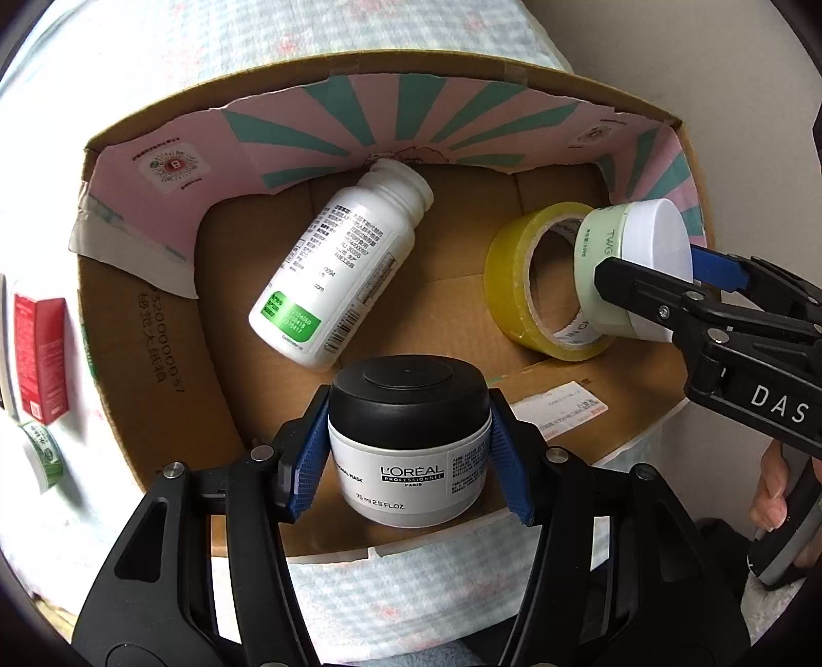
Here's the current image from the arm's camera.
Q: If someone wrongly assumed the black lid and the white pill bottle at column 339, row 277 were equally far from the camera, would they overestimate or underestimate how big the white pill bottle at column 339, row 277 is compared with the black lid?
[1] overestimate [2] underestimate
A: 2
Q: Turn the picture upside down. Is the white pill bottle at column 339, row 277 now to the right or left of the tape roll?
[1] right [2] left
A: 1
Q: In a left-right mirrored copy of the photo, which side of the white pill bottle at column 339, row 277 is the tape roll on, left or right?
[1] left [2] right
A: 1
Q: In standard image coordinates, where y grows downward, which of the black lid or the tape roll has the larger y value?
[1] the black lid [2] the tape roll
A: 1
